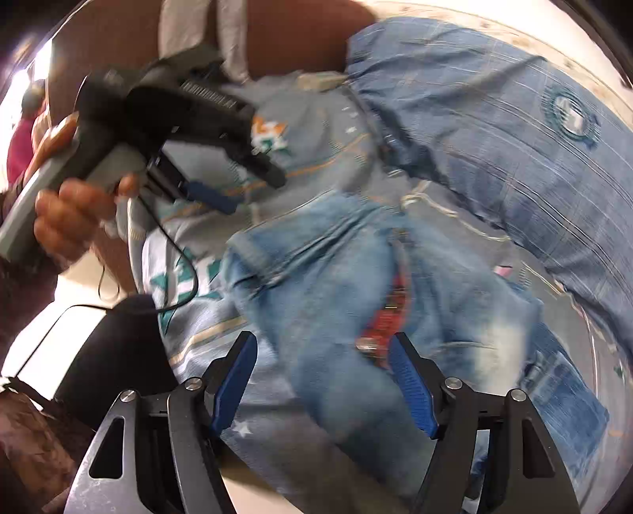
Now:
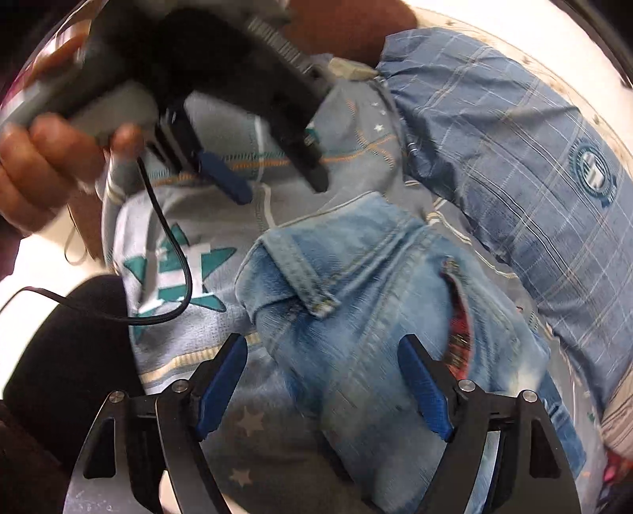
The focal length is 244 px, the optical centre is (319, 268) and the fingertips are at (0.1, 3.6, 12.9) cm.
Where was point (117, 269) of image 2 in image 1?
[146, 289]
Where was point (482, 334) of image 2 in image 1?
[430, 287]
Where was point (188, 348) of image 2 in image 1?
[199, 329]
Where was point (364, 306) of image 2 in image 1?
[311, 274]
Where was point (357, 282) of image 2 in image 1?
[304, 262]
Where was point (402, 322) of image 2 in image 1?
[346, 282]
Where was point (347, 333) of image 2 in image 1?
[295, 294]
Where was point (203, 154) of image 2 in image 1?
[190, 184]
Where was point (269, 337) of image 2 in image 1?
[241, 306]
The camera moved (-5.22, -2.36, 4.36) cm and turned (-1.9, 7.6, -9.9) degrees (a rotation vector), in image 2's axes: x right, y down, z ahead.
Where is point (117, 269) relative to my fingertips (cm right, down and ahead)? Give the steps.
Match in image 1: (146, 289)
Lens distortion: too large to triangulate
Estimated depth ≈ 15.2 cm
Right of the camera ≈ -17.0 cm
Down from the camera ≈ 0.0 cm
From the fingertips = (right, down, depth) - fingertips = (-17.0, 0.0, 15.2) - (0.1, 3.6, 12.9) = (-17.1, -3.6, 2.3) cm
Is that point where the fingertips would close? no
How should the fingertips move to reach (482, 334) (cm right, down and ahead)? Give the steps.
Match in image 1: (430, 287)
Lens distortion: too large to triangulate
Estimated depth ≈ 12.4 cm
Right of the camera ≈ 10.3 cm
Down from the camera ≈ 4.1 cm
From the fingertips = (right, down, depth) - fingertips = (10.3, 4.1, 12.4) - (0.1, 3.6, 12.9) = (10.2, 0.5, -0.5) cm
Is that point where the fingertips would close? no
